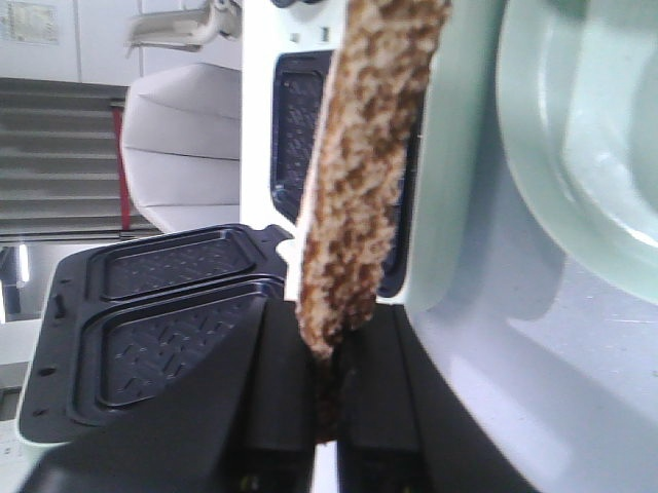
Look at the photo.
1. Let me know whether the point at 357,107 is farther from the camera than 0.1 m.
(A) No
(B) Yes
(A) No
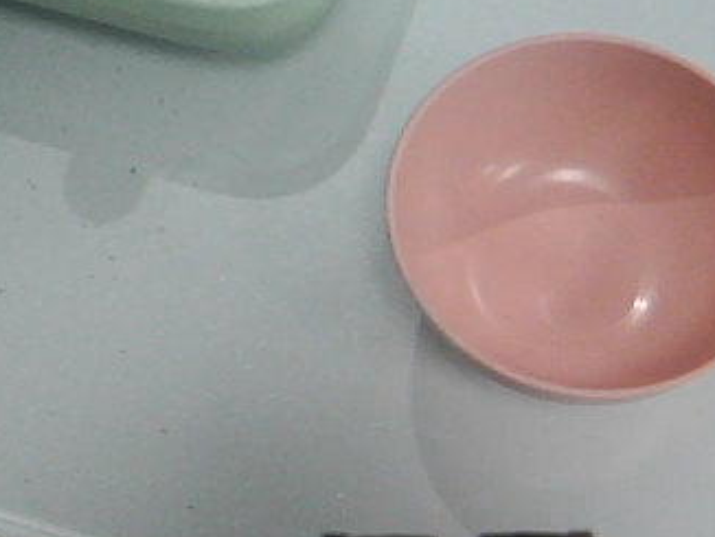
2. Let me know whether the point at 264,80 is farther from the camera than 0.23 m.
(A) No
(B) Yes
(B) Yes
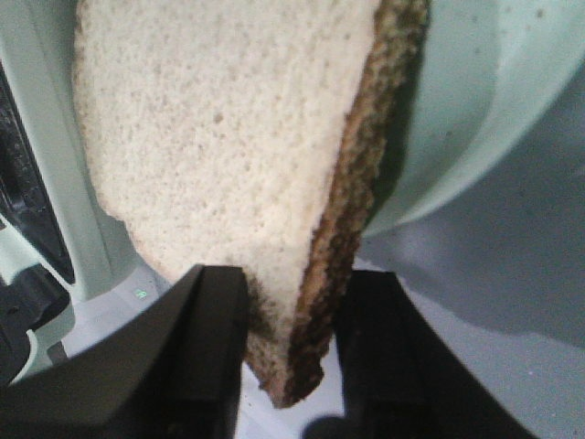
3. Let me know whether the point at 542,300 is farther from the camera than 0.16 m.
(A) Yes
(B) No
(B) No
